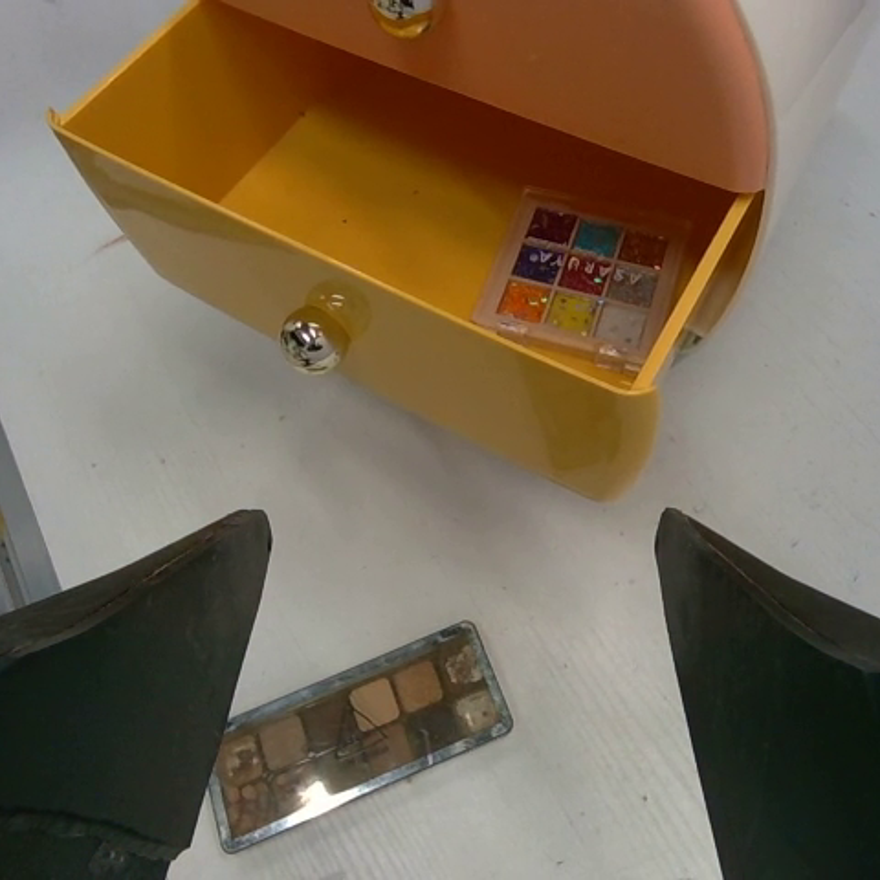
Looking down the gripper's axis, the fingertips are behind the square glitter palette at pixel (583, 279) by 14.9 cm.
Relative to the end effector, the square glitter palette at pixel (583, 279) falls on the right.
